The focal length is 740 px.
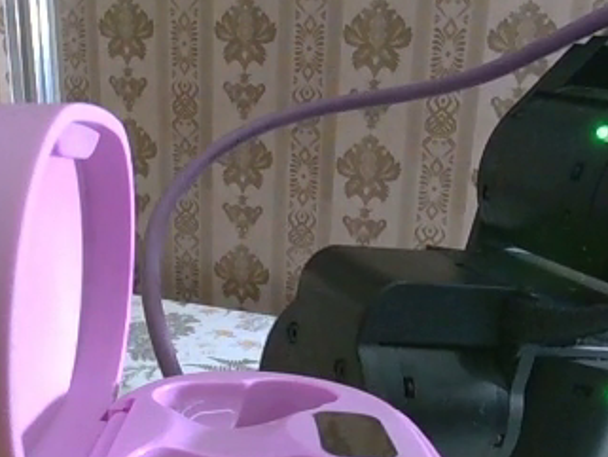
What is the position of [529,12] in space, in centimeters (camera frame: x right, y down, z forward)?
(20.9, -20.0, 71.4)

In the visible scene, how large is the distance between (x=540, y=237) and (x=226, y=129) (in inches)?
24.18

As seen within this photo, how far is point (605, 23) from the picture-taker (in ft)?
0.875

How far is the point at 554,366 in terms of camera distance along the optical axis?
228 millimetres

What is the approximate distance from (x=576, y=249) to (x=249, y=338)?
21.22 inches

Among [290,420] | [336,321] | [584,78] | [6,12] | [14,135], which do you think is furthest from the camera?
[6,12]

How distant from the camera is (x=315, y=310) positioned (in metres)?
0.211

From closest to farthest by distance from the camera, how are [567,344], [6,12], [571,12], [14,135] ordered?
[14,135] < [567,344] < [571,12] < [6,12]

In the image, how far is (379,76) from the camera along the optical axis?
767 millimetres

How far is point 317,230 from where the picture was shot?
82.6cm

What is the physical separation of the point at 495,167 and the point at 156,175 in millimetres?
653

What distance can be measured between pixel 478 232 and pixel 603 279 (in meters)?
0.054

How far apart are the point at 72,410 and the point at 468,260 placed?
0.553 feet

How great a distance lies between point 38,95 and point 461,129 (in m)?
0.476

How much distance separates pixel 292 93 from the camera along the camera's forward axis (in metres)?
0.796

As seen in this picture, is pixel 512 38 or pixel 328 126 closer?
pixel 512 38

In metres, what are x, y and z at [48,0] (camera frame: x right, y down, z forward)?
(-0.291, -0.258, 0.840)

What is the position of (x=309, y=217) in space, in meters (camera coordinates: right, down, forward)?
(0.005, -0.012, 0.824)

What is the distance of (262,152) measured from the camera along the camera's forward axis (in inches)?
32.34

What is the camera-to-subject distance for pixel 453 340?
0.206 m

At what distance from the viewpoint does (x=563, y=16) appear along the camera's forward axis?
2.324 feet

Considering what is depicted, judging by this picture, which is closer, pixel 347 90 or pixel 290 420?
pixel 290 420
